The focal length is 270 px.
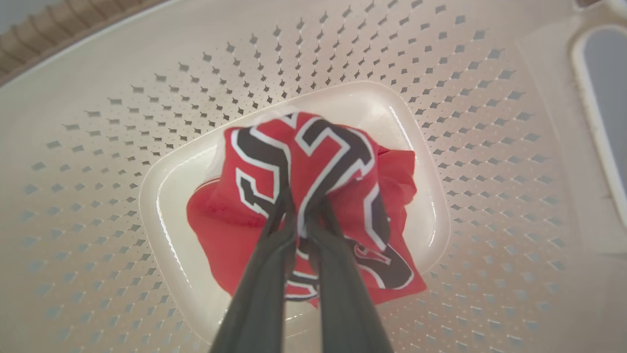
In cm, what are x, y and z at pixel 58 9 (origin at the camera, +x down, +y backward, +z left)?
(-5.8, -8.9, 8.8)

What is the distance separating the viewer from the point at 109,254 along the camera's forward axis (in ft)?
0.60

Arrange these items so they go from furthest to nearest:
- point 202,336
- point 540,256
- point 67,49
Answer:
1. point 202,336
2. point 540,256
3. point 67,49

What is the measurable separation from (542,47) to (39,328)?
0.29 metres

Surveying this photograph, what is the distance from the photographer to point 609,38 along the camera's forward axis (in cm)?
11.5

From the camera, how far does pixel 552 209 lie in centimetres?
16.3

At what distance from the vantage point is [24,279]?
0.416ft

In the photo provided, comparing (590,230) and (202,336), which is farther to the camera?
(202,336)

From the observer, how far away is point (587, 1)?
113 millimetres

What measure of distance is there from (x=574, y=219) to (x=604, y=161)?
0.04 meters

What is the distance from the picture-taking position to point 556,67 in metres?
0.14

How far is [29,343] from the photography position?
0.12m

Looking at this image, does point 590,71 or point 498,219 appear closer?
point 590,71

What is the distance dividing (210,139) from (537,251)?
0.26 m

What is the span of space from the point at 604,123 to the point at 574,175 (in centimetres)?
3.1

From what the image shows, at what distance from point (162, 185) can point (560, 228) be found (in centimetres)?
29.1

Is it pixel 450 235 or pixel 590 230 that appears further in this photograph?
pixel 450 235

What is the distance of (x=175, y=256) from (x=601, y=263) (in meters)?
0.29

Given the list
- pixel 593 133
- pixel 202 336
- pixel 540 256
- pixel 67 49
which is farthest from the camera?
pixel 202 336

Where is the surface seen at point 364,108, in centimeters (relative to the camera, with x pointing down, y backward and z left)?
(-6.3, -25.9, -4.7)

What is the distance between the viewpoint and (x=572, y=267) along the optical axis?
0.15 metres

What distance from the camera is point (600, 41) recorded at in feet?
0.38

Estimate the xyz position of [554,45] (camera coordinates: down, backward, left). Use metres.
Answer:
(-0.063, -0.131, -0.116)
